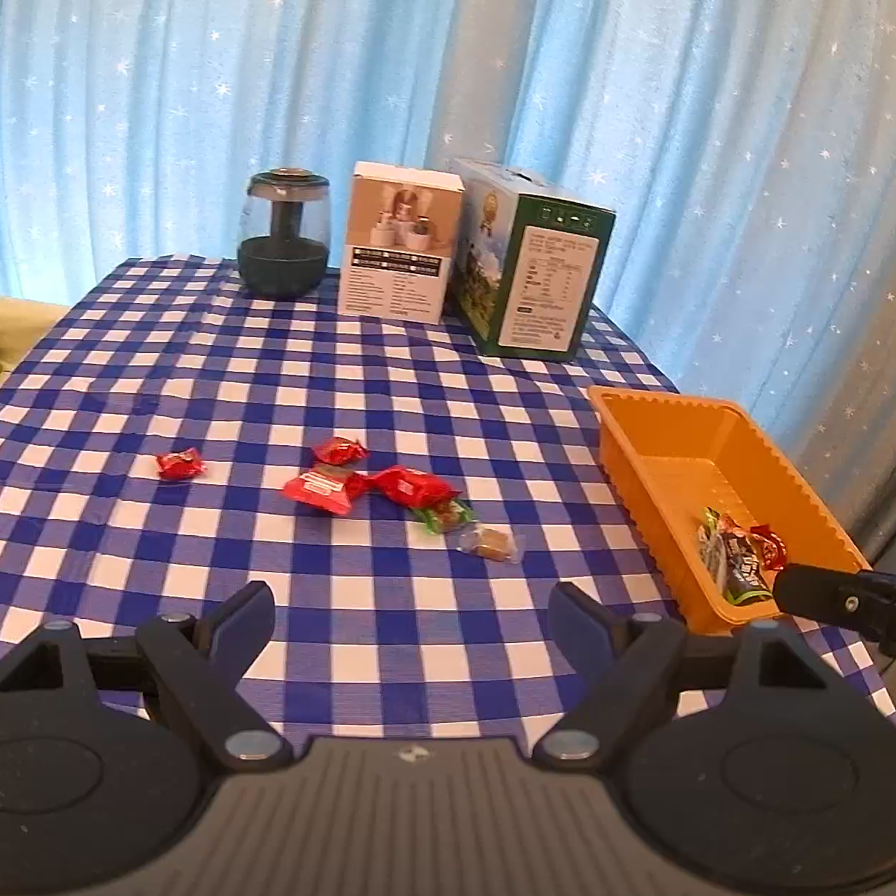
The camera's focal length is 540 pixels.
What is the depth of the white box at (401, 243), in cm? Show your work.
Physical span ≈ 13.1 cm
Edge pixels: (346, 236), (453, 250)
Span in pixels = sqrt((453 - 346)^2 + (250 - 236)^2) = 108 px
Depth = focal length * physical span / span in pixels = 540 * 13.1 / 108 = 65.5 cm
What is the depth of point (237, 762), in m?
0.056
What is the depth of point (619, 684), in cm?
7.3
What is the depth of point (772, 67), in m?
0.574
